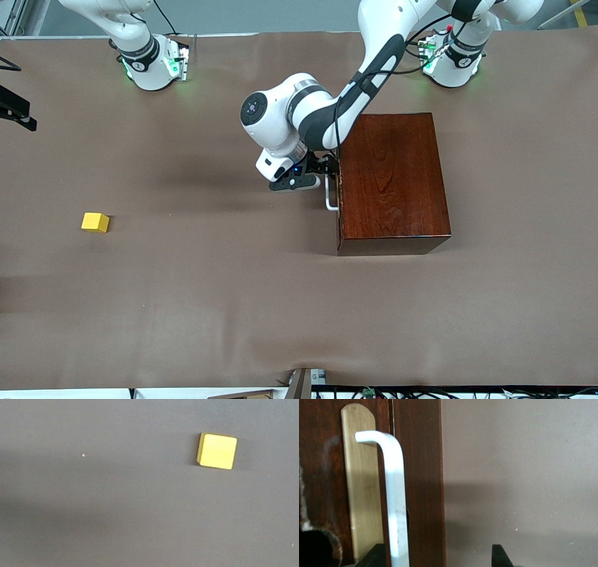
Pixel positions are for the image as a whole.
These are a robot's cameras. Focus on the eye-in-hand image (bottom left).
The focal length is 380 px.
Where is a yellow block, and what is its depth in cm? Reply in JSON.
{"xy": [218, 450], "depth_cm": 58.5}
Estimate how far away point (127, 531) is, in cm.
66.3
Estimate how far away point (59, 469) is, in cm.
65.0
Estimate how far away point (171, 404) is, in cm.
62.3
